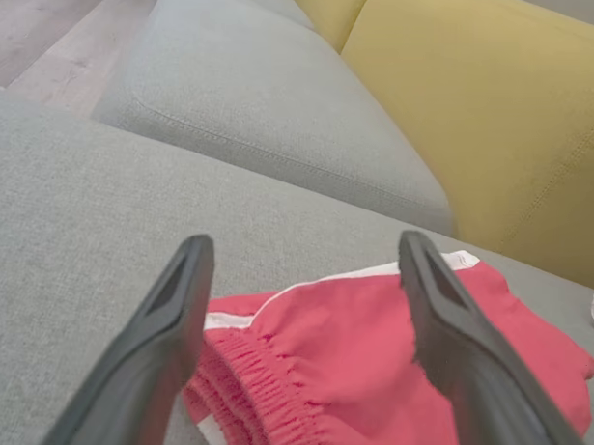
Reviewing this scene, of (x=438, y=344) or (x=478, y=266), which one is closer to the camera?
(x=438, y=344)

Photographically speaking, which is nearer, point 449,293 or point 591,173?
point 449,293

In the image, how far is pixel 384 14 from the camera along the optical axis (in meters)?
1.364

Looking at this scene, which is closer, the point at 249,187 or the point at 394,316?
the point at 394,316

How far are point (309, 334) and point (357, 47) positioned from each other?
4.633 ft

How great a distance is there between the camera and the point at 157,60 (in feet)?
2.306

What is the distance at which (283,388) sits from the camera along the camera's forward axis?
7.08 inches

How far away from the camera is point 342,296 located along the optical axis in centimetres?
28.4

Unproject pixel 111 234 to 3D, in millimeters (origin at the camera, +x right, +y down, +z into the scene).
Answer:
(-115, 7, 295)

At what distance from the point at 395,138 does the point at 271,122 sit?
1.016 ft

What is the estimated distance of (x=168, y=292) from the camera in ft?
0.293

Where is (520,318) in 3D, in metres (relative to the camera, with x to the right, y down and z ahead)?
(0.180, 0.077, 0.381)

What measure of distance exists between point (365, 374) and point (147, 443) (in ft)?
0.547

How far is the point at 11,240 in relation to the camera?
0.847ft

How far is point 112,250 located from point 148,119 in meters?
0.346

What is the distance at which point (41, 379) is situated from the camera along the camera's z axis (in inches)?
8.05

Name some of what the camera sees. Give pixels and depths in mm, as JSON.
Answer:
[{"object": "garment", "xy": [340, 398], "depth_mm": 185}]

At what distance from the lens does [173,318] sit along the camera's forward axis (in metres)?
0.082
